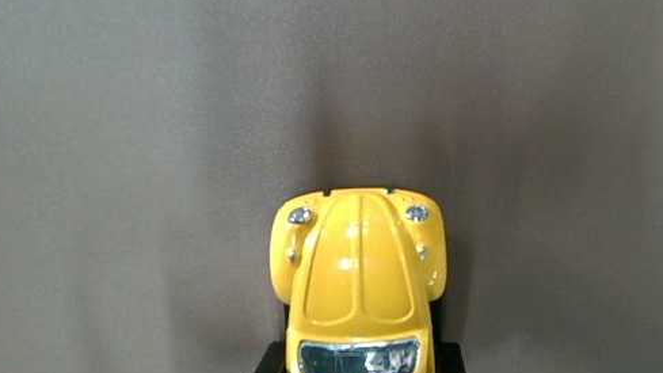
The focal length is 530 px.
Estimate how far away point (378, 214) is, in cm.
13.5
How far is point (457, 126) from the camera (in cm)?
15.2
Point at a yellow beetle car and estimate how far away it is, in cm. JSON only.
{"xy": [357, 252], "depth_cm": 13.1}
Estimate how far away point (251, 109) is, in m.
0.15
